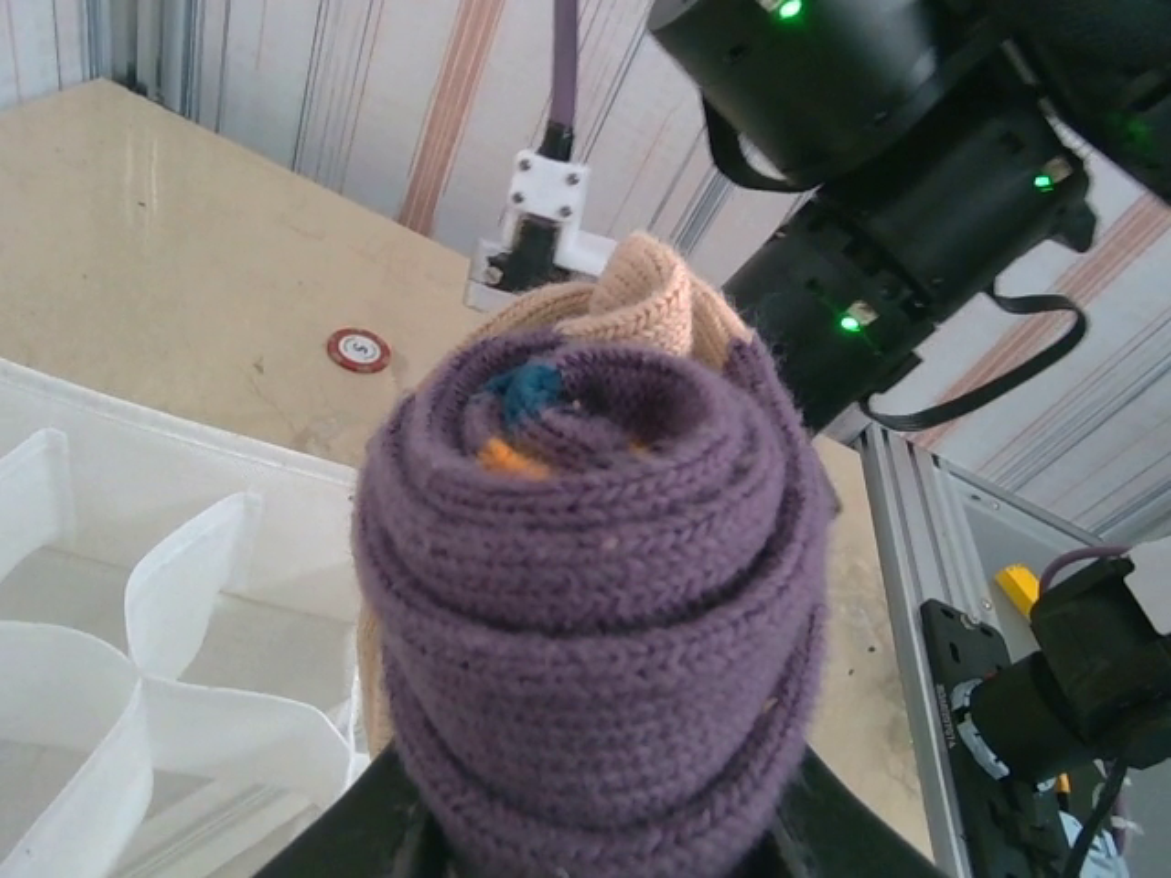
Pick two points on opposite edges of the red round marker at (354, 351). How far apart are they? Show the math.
True span ≈ 4.1 cm
Endpoints: (326, 351), (390, 351)
Apparent span = 390 − 326 = 64 px
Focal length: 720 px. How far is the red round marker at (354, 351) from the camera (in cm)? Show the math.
Distance = focal length × true span / apparent span = 720 × 4.1 / 64 = 46.1 cm
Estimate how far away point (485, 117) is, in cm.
58.6
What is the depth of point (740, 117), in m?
0.182
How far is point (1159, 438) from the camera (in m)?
0.633
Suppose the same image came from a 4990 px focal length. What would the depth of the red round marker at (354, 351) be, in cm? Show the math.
Distance = focal length × true span / apparent span = 4990 × 4.1 / 64 = 319.7 cm
